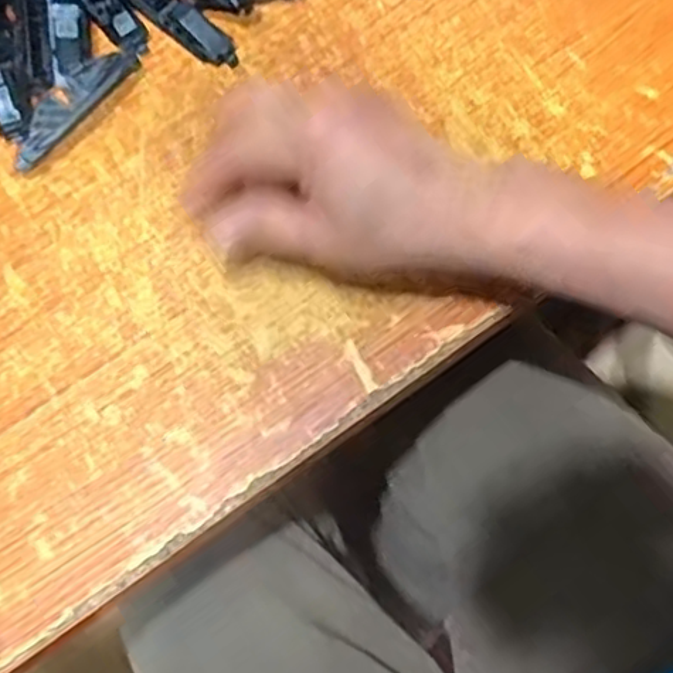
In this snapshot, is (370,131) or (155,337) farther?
(155,337)

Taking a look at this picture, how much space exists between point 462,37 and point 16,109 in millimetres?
231

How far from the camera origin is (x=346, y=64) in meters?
0.425

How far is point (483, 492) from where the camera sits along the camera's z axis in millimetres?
481

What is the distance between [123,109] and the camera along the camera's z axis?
16.72 inches

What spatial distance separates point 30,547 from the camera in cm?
36.8

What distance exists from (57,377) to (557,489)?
10.79 inches

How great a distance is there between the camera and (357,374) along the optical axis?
0.378 metres

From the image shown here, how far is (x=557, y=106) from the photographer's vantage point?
1.346 feet

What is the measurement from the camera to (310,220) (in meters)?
0.332

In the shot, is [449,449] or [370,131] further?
[449,449]

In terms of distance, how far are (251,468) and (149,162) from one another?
0.534 feet

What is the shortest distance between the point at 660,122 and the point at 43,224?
312mm

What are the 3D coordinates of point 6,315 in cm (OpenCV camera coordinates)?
(-15.6, -1.1, 39.9)

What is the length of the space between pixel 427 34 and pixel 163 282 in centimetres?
18.9

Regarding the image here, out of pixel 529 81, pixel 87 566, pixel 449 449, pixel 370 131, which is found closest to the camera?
pixel 370 131

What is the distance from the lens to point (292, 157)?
31.6 cm

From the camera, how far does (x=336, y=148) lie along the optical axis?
1.030 ft

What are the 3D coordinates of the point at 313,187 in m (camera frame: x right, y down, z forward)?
(-0.009, -0.059, 0.323)

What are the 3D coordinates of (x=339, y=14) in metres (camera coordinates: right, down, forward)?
(0.002, -0.172, 0.434)

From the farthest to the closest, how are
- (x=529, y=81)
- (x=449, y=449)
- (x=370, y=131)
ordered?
(x=449, y=449) > (x=529, y=81) > (x=370, y=131)

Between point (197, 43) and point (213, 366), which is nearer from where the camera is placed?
point (213, 366)

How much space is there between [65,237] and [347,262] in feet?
0.507
